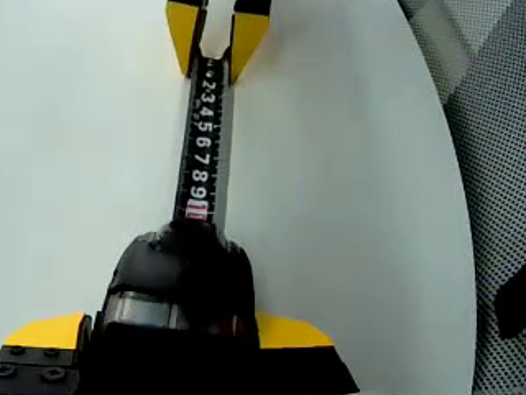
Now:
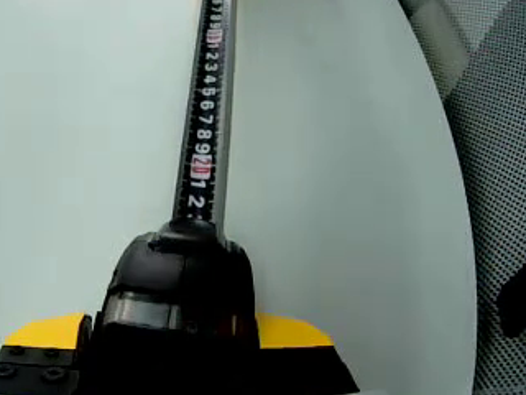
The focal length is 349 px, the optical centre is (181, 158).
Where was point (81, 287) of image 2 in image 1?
[82, 287]
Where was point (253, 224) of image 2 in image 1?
[254, 225]
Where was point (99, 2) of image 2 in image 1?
[100, 3]
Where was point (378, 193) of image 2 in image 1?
[378, 195]
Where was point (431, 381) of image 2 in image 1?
[430, 382]
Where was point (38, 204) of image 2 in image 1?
[39, 205]
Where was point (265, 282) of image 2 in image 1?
[265, 282]
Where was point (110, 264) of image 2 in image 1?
[112, 264]
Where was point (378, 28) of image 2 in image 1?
[379, 30]
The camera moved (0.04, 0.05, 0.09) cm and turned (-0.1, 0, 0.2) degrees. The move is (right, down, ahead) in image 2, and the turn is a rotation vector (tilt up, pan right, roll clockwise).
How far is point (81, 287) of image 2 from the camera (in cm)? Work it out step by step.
In image 1: (82, 287)
Lens distortion: too large to triangulate
Depth by eye ≈ 17.3 cm
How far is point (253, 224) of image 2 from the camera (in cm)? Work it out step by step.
In image 1: (254, 225)
Lens distortion: small
Corrected for the turn = (254, 225) rotated by (0.1, 0, -0.2) degrees = (254, 224)
Disparity in x = 254 − 253 = 1 px, too small to triangulate
Depth by eye ≈ 18.8 cm
